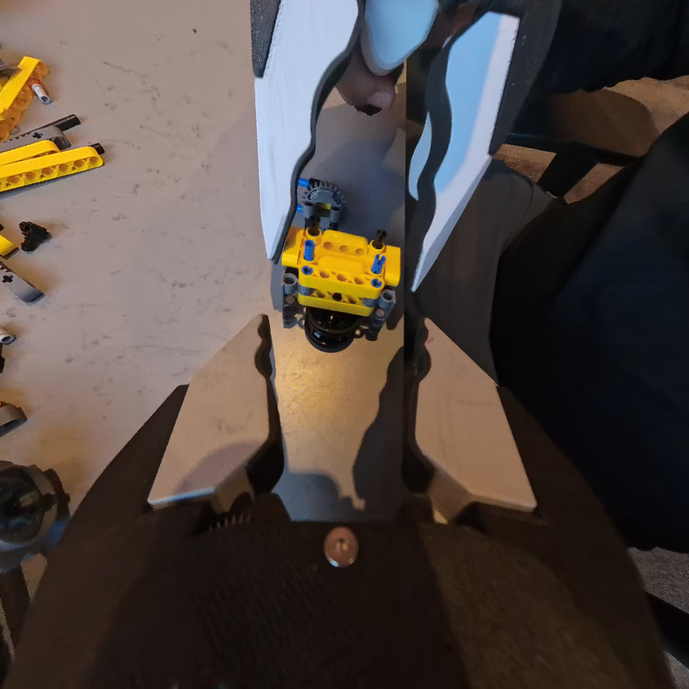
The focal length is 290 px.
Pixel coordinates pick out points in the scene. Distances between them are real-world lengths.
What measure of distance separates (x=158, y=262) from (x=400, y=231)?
6.14 inches

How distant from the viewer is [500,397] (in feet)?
0.280

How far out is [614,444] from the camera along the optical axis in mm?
206

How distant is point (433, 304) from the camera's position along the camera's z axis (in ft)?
0.990

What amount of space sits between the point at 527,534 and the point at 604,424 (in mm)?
215

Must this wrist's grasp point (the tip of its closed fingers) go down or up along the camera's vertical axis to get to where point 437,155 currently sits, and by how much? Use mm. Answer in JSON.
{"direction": "up", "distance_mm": 65}

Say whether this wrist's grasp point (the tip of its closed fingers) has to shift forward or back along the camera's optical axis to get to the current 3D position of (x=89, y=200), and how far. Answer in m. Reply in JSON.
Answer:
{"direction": "forward", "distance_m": 0.019}

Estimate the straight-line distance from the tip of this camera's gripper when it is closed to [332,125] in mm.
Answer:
168

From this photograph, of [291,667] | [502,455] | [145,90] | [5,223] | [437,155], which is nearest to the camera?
[291,667]

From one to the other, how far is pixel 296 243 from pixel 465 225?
0.816 ft

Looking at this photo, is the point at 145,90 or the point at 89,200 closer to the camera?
the point at 89,200

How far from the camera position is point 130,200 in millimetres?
176

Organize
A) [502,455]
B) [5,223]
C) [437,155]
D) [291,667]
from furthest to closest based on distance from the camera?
[5,223] > [437,155] > [502,455] > [291,667]

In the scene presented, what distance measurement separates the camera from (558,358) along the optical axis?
226 millimetres

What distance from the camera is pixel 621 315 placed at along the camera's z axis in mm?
193

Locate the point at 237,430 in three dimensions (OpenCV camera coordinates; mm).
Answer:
(-28, 22, 75)

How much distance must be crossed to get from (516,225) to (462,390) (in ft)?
1.049

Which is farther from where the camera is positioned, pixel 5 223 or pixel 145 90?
pixel 145 90

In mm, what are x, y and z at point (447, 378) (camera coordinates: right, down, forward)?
(33, 11, 93)

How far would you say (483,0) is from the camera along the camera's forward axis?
0.102 meters

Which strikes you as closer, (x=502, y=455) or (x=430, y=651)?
(x=430, y=651)

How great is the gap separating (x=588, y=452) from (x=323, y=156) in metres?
0.300

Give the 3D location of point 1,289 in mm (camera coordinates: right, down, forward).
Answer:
(-177, -28, 149)

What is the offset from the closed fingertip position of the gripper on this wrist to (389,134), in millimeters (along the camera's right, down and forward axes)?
(36, -152, 77)

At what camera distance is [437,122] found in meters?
0.120

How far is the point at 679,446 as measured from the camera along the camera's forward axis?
18.0 centimetres

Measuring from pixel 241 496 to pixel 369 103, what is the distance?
19.8 centimetres
